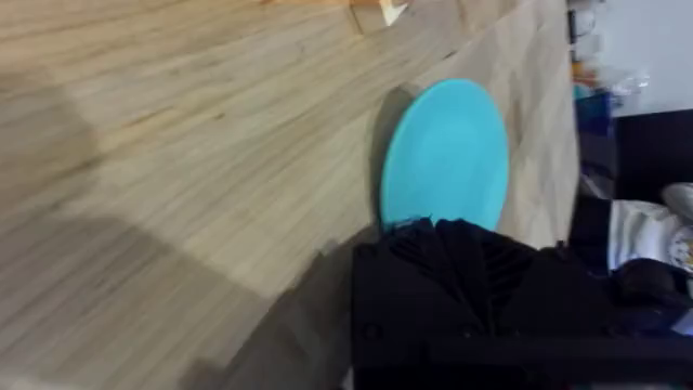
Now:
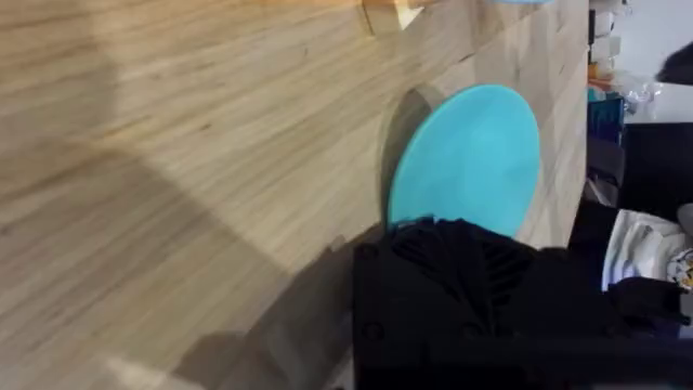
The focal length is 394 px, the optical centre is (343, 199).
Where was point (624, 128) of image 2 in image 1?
[612, 121]
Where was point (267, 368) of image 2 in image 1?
[289, 342]
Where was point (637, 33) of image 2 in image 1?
[616, 29]
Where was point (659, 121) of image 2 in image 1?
[648, 112]
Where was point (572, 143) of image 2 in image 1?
[562, 136]
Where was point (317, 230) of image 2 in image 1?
[325, 213]
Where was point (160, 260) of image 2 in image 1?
[188, 236]
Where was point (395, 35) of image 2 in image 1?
[382, 33]
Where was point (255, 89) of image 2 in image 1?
[260, 83]
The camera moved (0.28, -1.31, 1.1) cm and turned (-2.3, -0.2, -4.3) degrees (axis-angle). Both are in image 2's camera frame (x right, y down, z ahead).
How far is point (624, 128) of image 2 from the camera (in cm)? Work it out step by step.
Same point in image 1: (612, 121)
Lens distortion: small
With the camera's turn undone = (612, 121) rotated by (2.3, 0.2, 4.3) degrees = (622, 125)
Shift in y = 125 - 128 = -3 px, too small to triangulate
Depth by eye ~ 196.3 cm
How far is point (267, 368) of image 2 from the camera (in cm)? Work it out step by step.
Same point in image 1: (289, 342)
Lens distortion: small
With the camera's turn undone = (289, 342) rotated by (2.3, 0.2, 4.3) degrees = (281, 320)
Shift in y = 320 - 368 = -48 px
Pixels from centre = 320 - 199 = 121 px
Depth = (focal length * move down - pixels from centre * move ahead) / shift = (394 * (-1.31) - 121 * 1.1) / (-48) = (-516.14 - 133.1) / (-48) = -649.24 / (-48) = 13.5 cm
